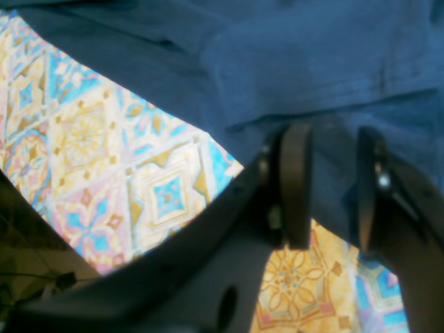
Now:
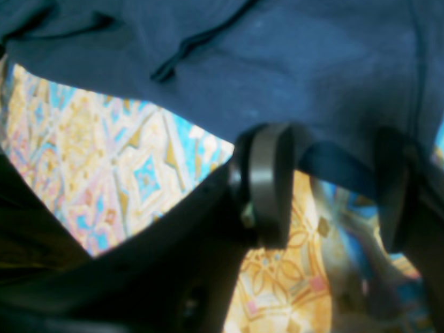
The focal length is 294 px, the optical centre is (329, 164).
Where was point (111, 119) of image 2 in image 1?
[134, 132]
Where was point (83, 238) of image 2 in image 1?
[74, 236]
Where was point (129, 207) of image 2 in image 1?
[142, 217]
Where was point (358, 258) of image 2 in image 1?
[360, 293]
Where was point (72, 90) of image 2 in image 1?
[83, 89]
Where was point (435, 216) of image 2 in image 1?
on the gripper
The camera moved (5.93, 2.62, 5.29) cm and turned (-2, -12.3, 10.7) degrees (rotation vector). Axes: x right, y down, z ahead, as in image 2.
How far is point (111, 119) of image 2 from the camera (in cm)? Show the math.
Match in image 1: (134, 132)
Lens distortion: small
Without the rotation = (134, 132) rotated by (2, 12.3, -10.7) degrees = (211, 153)
Shift in x = 211 - 111 = 100 px
Pixels from centre = 211 - 329 = -118 px
Depth = (focal length * move right - pixels from centre * move ahead) / shift = (294 * 5.93 - (-118) * 5.29) / 100 = (1743.42 - (-624.22)) / 100 = 2367.64 / 100 = 23.7 cm
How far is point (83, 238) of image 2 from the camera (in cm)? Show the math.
Match in image 1: (74, 236)
Lens distortion: small
Without the rotation = (74, 236) rotated by (2, 12.3, -10.7) degrees = (183, 250)
Shift in x = 183 - 83 = 100 px
Pixels from centre = 183 - 329 = -146 px
Depth = (focal length * move right - pixels from centre * move ahead) / shift = (294 * 5.93 - (-146) * 5.29) / 100 = (1743.42 - (-772.34)) / 100 = 2515.76 / 100 = 25.2 cm
